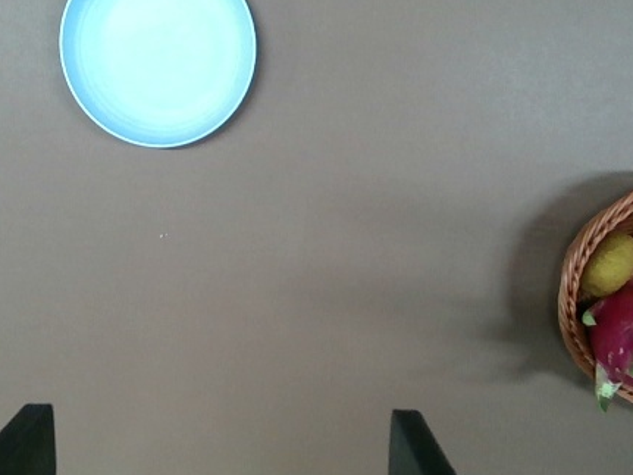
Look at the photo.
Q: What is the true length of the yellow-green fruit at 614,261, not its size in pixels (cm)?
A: 6.9
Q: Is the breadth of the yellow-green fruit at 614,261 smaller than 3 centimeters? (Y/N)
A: N.
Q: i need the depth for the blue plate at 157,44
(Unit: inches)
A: 22.9
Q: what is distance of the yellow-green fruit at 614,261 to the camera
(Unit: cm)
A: 57.0
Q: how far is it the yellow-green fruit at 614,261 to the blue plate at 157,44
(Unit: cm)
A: 51.3
